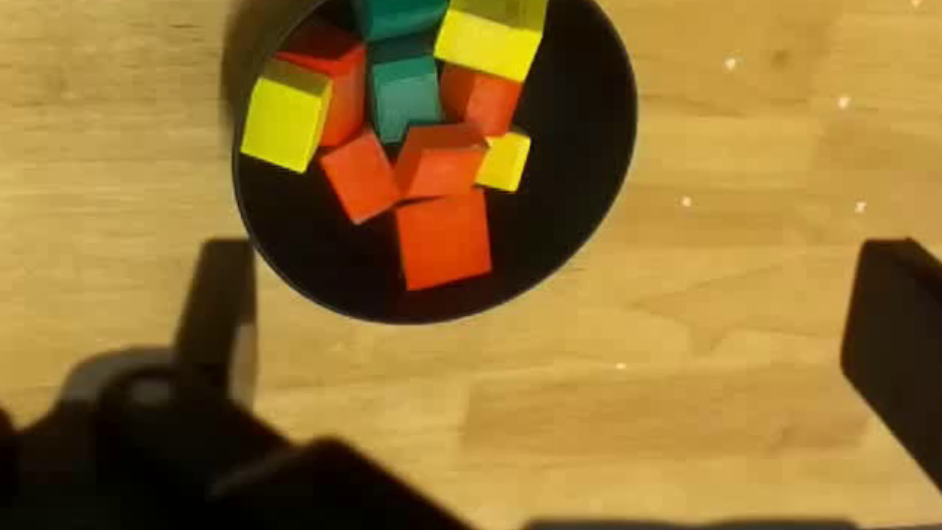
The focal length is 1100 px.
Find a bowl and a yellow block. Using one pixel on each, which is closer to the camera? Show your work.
Bowl: pixel (590, 136), depth ≈ 50.0 cm
Yellow block: pixel (288, 118), depth ≈ 45.3 cm
Compare the depths: 45.3 < 50.0
Answer: yellow block
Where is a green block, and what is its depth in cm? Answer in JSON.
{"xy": [407, 95], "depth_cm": 48.1}
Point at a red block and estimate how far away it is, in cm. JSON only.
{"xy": [443, 241], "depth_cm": 51.2}
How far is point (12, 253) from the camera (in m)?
0.503
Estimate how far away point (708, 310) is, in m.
0.604
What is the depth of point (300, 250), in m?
0.510
